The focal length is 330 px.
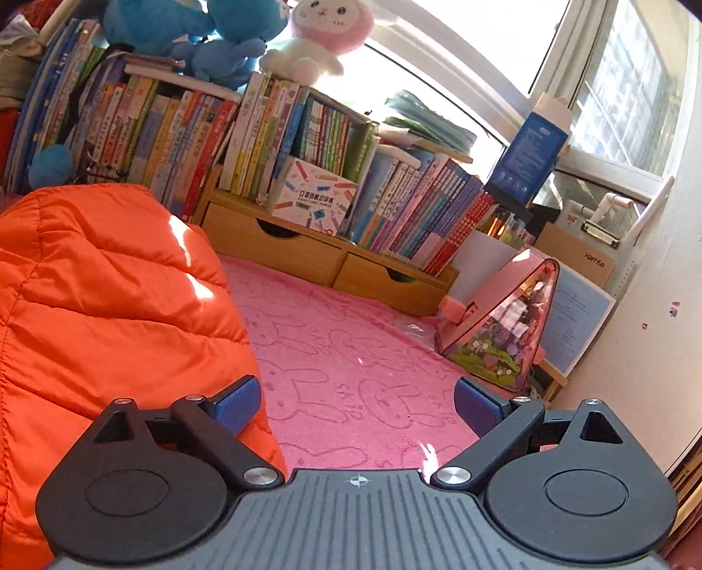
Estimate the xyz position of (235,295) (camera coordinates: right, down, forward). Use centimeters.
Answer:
(-15.4, -0.8, 39.2)

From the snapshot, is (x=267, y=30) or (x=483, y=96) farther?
(x=483, y=96)

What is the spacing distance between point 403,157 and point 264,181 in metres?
0.238

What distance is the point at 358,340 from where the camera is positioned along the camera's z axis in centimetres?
45.0

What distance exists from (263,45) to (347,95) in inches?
7.45

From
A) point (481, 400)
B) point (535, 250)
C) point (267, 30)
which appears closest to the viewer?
point (481, 400)

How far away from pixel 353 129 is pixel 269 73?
183mm

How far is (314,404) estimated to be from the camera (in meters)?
0.287

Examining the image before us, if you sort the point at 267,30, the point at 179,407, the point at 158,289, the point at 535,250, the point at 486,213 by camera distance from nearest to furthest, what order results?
the point at 179,407
the point at 158,289
the point at 267,30
the point at 535,250
the point at 486,213

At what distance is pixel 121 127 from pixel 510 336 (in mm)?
713

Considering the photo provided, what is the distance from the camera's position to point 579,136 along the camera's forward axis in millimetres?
770

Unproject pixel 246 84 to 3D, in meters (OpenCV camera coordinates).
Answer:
(-0.182, -0.353, 0.424)

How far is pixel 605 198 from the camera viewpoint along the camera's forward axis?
0.534 m

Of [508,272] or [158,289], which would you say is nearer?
[158,289]

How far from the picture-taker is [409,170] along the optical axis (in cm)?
53.4

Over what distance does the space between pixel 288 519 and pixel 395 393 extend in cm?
34.0

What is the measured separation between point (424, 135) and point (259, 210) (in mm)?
340

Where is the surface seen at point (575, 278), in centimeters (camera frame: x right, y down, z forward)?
(43.4, -4.7, 55.3)

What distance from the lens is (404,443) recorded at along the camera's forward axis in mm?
294

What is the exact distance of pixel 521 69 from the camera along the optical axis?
0.662 metres

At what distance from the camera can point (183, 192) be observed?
1.421 ft

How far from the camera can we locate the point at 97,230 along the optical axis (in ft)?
0.431

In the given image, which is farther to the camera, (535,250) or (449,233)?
(449,233)
